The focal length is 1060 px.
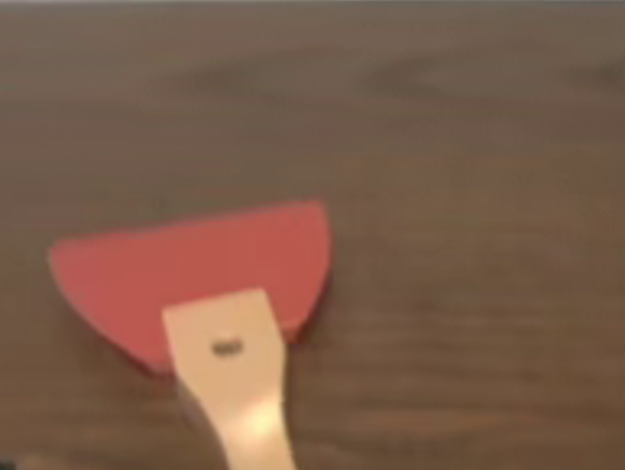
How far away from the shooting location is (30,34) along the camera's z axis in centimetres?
57.7

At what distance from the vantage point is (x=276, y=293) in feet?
1.238

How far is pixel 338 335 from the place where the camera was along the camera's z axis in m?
0.377

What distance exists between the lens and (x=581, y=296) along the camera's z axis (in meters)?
0.382

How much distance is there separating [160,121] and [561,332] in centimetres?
22.2

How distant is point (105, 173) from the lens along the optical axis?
1.537 ft

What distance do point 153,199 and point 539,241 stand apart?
15.7cm

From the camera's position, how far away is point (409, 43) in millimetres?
553

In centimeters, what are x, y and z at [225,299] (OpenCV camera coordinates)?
(-2.7, 2.1, 37.0)

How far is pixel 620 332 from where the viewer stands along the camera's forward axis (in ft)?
1.201

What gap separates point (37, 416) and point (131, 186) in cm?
12.8

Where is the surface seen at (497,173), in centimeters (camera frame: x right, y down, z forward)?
(8.0, -2.7, 45.2)

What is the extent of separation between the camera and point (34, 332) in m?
0.388

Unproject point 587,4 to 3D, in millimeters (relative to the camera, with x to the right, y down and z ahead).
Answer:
(159, -134, 589)

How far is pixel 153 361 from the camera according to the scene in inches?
13.97

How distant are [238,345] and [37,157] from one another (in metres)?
0.170
